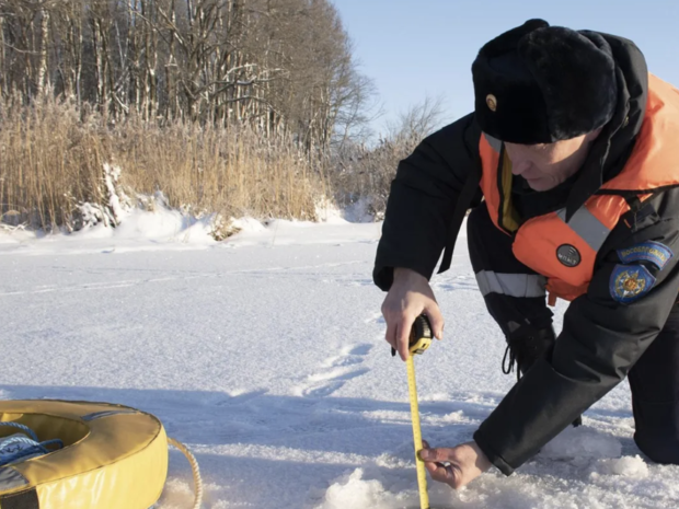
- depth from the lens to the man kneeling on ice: 5 ft
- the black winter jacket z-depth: 5 ft
